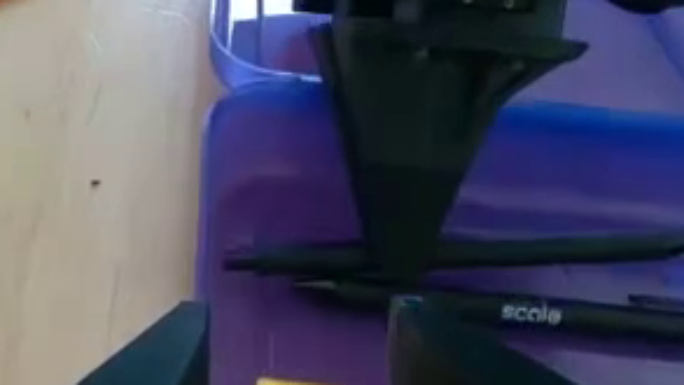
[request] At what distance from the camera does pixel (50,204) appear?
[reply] 9.7 in, roughly.
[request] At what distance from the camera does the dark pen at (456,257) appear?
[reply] 10.2 in, roughly.
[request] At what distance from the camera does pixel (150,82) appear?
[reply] 11.4 in, roughly.
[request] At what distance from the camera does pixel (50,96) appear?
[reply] 10.8 in, roughly.
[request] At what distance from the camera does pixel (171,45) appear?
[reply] 12.0 in, roughly.
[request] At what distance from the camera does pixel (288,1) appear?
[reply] 13.3 in, roughly.
